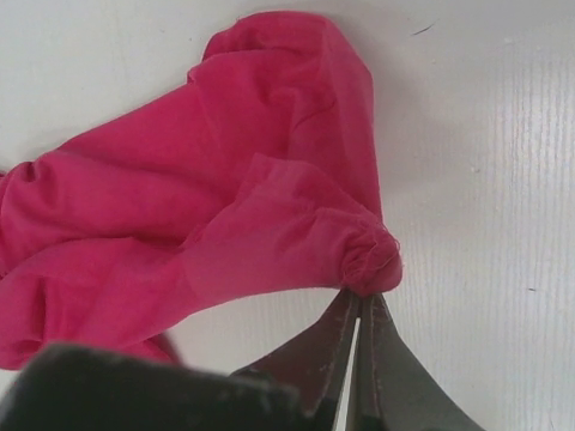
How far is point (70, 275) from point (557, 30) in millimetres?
344

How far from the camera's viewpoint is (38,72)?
328 millimetres

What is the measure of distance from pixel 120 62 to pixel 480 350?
1.045 ft

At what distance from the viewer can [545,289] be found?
0.303 metres

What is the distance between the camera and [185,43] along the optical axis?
0.983ft

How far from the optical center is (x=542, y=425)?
0.339m

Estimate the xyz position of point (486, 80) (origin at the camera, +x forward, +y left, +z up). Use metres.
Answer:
(0.268, -0.118, 0.080)

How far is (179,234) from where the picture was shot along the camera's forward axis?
12.73 inches

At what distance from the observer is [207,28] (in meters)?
0.293

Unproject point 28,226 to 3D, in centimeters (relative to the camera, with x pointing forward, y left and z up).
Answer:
(34.1, 18.4, -0.8)

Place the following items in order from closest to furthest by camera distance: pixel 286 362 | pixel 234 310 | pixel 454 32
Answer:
pixel 286 362, pixel 454 32, pixel 234 310

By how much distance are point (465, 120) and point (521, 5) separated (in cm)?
6.9

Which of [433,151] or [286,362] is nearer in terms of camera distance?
[286,362]

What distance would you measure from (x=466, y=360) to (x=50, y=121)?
13.57 inches

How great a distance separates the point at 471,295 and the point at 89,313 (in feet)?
0.861

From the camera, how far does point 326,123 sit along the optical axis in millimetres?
259

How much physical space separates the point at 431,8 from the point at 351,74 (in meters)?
0.063

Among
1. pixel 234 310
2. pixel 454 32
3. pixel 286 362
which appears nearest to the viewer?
pixel 286 362

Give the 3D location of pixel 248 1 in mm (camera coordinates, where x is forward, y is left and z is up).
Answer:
(283, 24, 131)

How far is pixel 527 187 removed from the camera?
283 millimetres

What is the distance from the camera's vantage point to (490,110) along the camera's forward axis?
27.3cm
